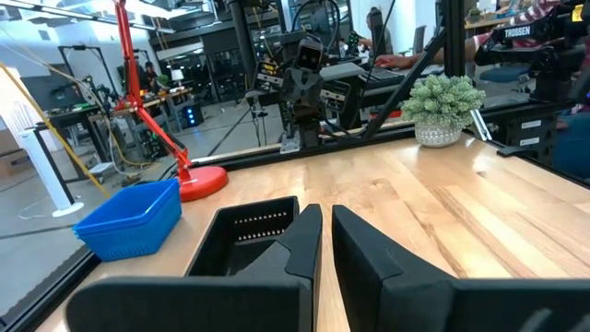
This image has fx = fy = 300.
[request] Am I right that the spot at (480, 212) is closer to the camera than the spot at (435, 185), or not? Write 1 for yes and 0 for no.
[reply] 1
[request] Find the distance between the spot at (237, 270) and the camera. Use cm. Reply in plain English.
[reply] I'd estimate 37.1 centimetres.
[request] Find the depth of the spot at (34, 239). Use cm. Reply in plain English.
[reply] The depth is 261.7 centimetres.
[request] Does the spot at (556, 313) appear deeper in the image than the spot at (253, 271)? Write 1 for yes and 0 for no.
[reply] 0
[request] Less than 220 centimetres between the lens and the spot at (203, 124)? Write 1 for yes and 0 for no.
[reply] 0
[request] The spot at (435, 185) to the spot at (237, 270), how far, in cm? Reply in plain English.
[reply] I get 33.4 centimetres.
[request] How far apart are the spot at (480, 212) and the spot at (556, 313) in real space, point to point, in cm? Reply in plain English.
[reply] Close to 41.5 centimetres.
